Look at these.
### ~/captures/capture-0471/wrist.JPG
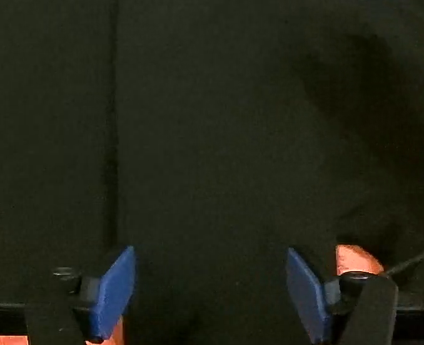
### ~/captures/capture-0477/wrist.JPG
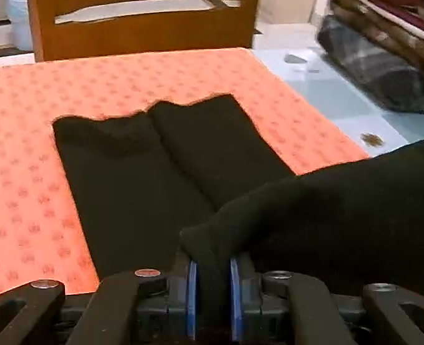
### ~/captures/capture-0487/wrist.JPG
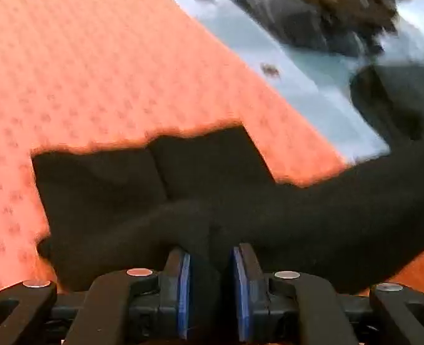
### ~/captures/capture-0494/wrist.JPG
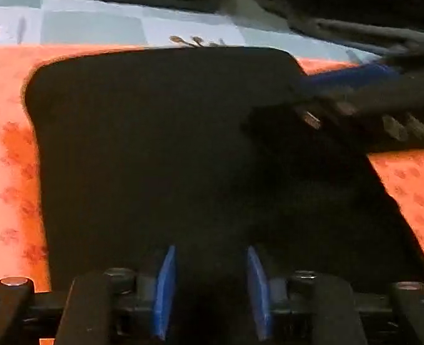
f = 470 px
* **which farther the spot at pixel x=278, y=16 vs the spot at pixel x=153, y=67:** spot at pixel x=278, y=16
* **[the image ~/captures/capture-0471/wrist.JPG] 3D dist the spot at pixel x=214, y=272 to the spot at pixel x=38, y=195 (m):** 0.088
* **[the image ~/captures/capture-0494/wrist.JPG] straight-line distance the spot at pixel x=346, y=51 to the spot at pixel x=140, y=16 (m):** 0.235
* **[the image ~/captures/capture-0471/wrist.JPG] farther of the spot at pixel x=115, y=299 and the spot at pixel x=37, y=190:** spot at pixel x=37, y=190
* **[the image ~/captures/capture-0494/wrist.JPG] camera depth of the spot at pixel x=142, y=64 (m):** 0.257
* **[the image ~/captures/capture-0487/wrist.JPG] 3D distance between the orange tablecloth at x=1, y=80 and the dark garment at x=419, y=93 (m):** 0.475
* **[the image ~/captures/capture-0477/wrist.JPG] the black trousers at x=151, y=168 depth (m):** 0.423
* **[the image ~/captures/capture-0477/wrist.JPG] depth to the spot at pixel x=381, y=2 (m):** 0.582
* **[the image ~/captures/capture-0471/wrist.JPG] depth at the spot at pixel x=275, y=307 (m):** 0.223
